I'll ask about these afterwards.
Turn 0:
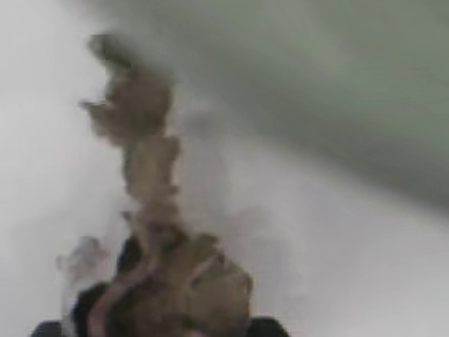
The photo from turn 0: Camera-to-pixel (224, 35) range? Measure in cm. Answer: 11.9
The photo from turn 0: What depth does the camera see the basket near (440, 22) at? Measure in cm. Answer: 11.9
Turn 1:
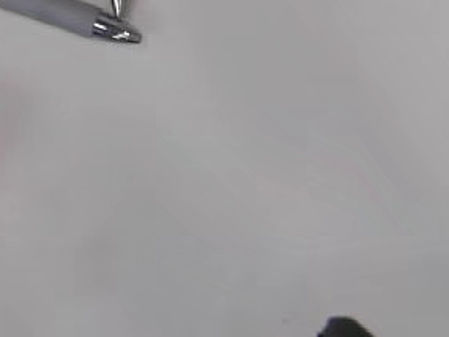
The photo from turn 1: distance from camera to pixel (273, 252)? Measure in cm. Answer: 28.7
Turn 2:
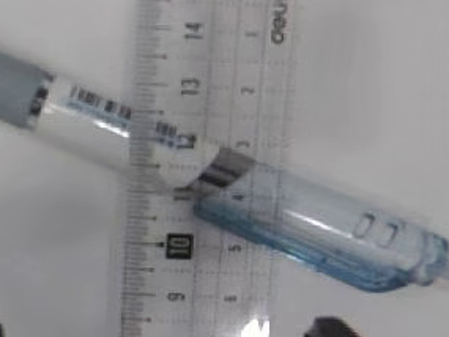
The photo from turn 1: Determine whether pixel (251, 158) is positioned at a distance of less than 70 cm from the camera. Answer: Yes.
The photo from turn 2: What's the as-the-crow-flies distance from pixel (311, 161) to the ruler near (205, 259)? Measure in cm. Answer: 2.9
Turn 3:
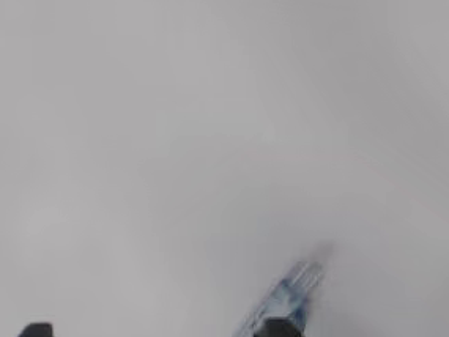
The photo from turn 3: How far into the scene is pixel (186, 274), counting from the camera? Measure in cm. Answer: 26.6
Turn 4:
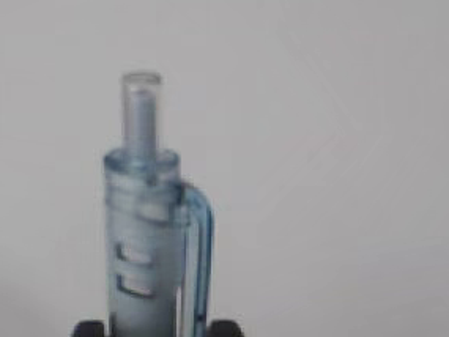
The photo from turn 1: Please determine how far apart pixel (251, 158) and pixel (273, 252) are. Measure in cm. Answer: 3.6
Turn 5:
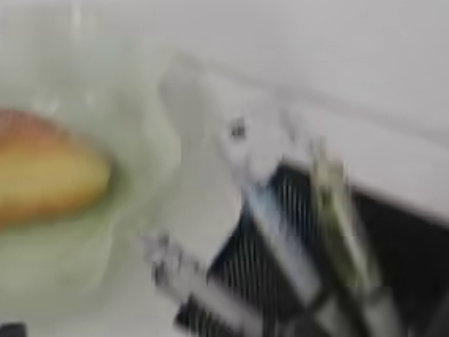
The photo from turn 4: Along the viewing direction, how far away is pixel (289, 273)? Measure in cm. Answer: 39.2
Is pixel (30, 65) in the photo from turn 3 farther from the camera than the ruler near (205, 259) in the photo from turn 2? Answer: Yes.
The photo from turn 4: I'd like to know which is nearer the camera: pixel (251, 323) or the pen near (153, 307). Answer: pen near (153, 307)
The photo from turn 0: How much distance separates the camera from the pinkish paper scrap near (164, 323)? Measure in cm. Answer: 10.5
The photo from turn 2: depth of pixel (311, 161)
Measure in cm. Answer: 15.8
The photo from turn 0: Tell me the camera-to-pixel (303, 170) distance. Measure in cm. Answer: 12.7
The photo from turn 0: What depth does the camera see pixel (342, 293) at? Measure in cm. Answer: 13.5
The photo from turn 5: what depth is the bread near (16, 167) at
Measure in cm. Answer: 38.9
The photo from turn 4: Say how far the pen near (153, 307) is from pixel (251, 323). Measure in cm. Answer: 28.1
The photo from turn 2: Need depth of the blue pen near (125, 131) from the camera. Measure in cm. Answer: 14.6
